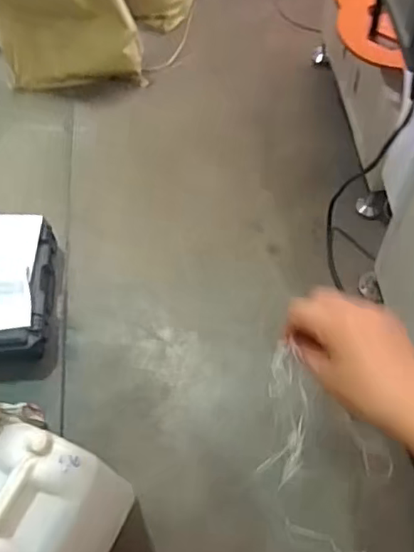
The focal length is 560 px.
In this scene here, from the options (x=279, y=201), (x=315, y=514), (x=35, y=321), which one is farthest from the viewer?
(x=279, y=201)

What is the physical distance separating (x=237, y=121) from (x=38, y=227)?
2.669ft

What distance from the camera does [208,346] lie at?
1498 mm

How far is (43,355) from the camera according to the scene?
1556 mm

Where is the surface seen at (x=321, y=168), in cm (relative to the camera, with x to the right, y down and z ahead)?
(37.3, -34.5, 182.1)

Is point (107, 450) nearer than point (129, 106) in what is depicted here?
Yes

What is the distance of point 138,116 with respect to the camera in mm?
2021

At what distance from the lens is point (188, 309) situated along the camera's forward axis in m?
1.65

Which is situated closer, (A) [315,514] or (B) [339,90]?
(A) [315,514]

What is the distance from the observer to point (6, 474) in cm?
102.1

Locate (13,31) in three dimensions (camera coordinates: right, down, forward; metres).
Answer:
(-0.590, -0.749, 1.841)

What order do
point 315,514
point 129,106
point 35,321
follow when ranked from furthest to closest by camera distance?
1. point 129,106
2. point 35,321
3. point 315,514

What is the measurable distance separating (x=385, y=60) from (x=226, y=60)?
88.0cm

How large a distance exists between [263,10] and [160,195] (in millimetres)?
809

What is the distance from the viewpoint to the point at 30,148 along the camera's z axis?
6.363 feet

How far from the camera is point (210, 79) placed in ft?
6.75

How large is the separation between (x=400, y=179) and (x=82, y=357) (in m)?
0.96

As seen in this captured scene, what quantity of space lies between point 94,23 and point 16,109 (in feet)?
1.30

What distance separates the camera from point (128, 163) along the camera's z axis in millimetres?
1931

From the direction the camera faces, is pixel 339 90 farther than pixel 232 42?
No

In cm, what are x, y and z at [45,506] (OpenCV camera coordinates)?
(-28.4, 41.1, 99.7)

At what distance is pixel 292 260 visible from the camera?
166.9cm

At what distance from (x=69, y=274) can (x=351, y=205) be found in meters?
0.89
